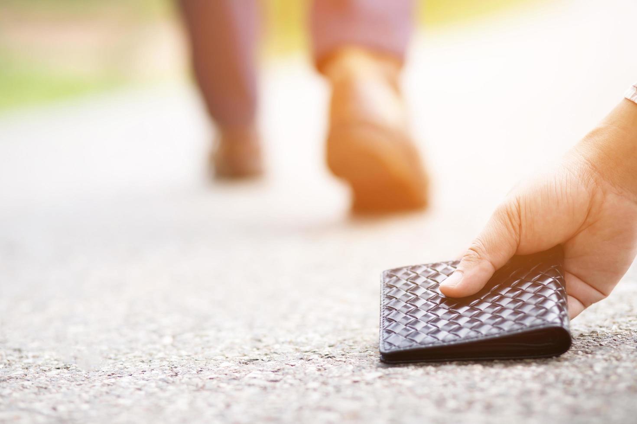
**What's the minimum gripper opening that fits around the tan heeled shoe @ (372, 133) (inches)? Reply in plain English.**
Approximately 3.3 inches.

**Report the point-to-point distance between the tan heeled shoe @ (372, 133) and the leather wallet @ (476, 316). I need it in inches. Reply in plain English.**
The distance is about 16.2 inches.

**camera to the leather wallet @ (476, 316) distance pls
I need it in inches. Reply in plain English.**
21.9 inches from the camera.

